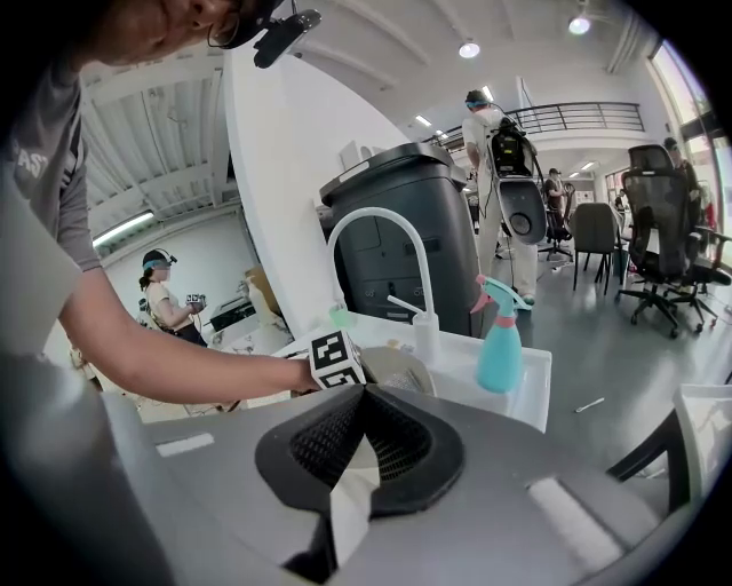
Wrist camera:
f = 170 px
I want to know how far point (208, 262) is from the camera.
2.671 m.

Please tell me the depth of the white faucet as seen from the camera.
0.348 m.

